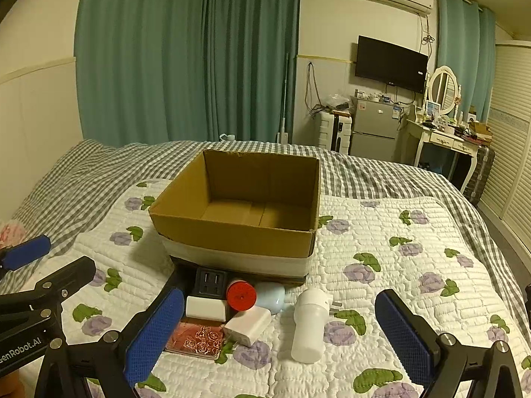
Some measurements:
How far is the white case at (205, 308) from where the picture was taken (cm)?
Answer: 26.0 cm
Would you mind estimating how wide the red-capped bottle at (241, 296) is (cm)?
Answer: 3.7 cm
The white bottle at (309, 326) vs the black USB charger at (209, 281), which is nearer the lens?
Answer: the white bottle
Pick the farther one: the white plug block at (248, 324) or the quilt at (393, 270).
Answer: the quilt
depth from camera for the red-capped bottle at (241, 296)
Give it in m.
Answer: 0.264 m
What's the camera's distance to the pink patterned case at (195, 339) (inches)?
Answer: 9.2 in
